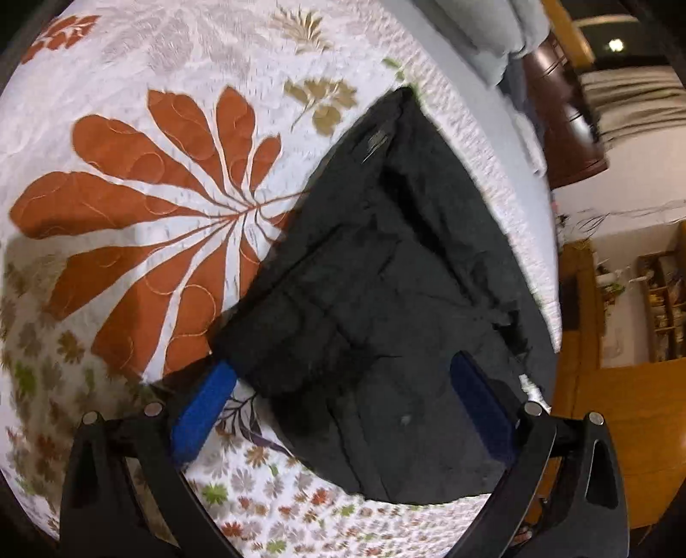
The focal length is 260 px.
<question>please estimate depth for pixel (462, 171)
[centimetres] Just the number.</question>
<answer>30</answer>
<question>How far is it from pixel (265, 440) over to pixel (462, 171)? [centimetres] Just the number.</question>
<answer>35</answer>
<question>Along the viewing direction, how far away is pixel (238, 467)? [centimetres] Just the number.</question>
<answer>9</answer>
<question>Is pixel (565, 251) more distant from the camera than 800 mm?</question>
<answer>yes</answer>
